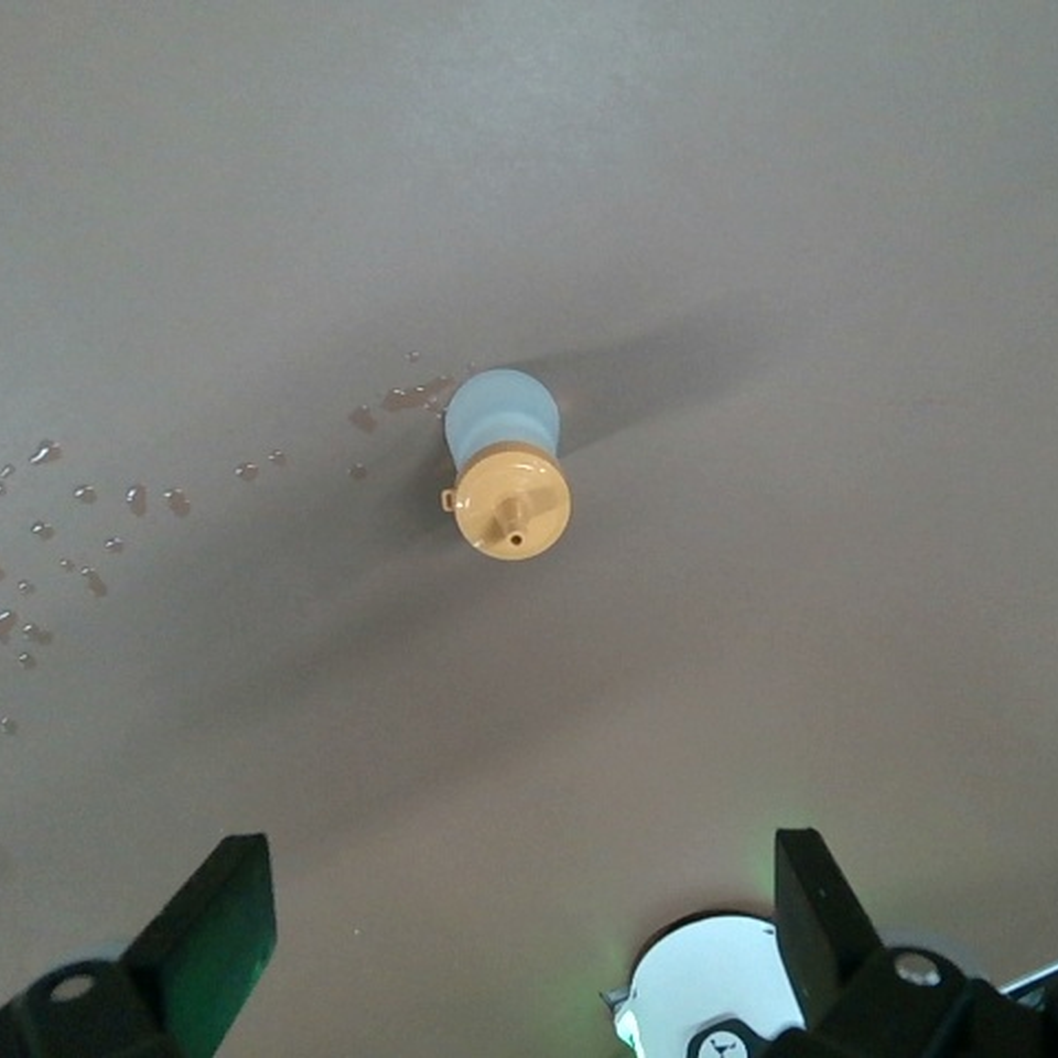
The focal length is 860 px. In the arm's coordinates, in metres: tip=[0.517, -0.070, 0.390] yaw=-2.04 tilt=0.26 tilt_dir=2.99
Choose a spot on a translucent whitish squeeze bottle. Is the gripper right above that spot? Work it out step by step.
Translucent whitish squeeze bottle: at (512, 501)
Where the gripper would land: (508, 477)
Offset right in the picture ≈ 0.001 m
Offset up in the picture ≈ -0.011 m
Picture right, in the arm's axes = (cos(yaw), sin(yaw)) = (cos(-2.04), sin(-2.04)) = (-0.452, -0.892)
Picture up, in the arm's axes = (-sin(yaw), cos(yaw)) = (0.892, -0.452)
Move = offset right * picture right + offset up * picture up = 0.001 * (-0.452, -0.892) + (-0.011) * (0.892, -0.452) = (-0.010, 0.004) m
Goal = tip + move = (0.517, -0.070) + (-0.010, 0.004) = (0.507, -0.066) m
Length of the move = sqrt((-0.010)^2 + 0.004^2) = 0.011 m
Lined up (within 0.02 m)? 0.011 < 0.02, so yes
